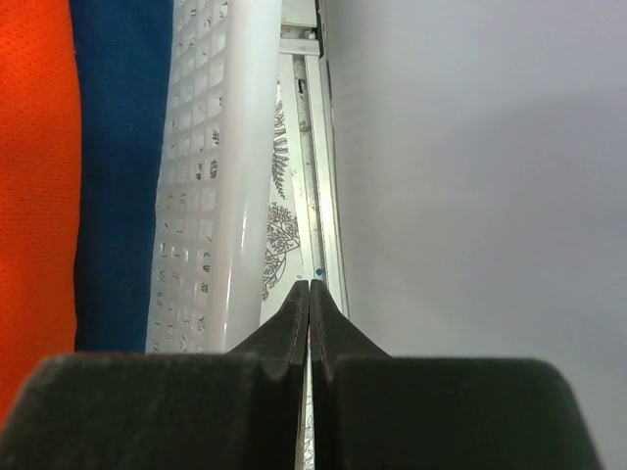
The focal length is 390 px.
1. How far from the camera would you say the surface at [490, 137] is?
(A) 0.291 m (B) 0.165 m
B
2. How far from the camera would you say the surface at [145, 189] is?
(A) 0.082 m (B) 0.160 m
B
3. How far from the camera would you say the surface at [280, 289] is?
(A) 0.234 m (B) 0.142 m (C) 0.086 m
A
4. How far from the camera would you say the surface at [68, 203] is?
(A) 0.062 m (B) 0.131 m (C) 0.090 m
B
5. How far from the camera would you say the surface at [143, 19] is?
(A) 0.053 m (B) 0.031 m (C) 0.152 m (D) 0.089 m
C
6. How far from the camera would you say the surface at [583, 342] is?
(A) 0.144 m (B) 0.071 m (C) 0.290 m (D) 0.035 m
A
